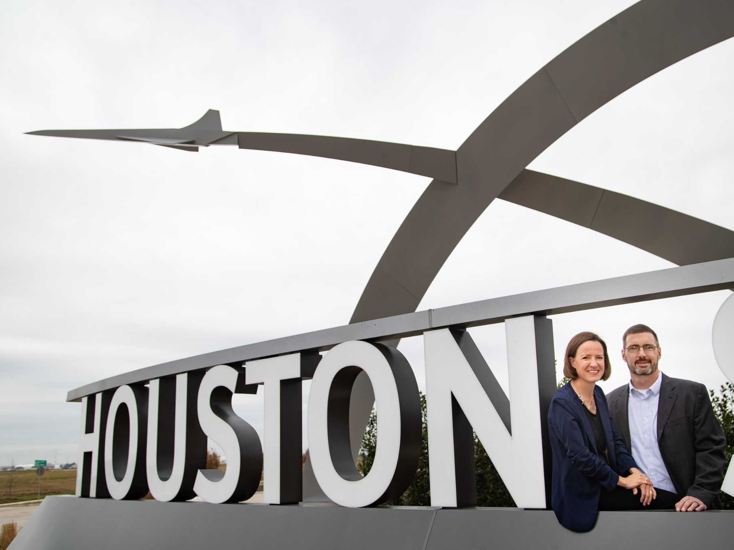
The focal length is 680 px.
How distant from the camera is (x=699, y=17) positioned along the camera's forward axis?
7853mm

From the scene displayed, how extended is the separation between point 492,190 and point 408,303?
2.26 metres

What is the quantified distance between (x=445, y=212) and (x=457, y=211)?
8.1 inches

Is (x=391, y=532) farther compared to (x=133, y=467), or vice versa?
(x=133, y=467)

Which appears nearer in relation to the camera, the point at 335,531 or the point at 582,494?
the point at 582,494

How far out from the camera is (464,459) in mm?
5597

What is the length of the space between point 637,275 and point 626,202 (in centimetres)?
578

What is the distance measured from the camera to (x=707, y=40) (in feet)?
25.9

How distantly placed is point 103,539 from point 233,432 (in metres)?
2.61

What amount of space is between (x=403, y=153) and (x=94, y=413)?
5992 mm

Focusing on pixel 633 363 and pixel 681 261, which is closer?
pixel 633 363

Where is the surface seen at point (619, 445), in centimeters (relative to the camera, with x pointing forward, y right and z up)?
(472, 173, -117)

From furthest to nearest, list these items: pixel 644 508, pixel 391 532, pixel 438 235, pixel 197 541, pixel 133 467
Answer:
pixel 438 235 > pixel 133 467 > pixel 197 541 > pixel 391 532 > pixel 644 508

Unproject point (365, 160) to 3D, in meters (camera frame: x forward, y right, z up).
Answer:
(10.48, -0.02, 1.76)

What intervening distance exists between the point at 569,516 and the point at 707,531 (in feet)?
2.74

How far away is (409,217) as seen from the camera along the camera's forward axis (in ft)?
34.2

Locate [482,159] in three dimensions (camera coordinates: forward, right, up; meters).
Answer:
(9.54, 1.60, 1.61)

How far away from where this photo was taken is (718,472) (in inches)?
174

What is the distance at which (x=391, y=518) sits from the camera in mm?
5678

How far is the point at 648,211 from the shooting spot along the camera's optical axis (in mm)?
9792

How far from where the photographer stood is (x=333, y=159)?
1070 centimetres

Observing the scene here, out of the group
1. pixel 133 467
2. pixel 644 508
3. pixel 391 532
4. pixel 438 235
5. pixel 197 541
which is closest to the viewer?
pixel 644 508

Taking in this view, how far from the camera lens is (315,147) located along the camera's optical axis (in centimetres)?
1073
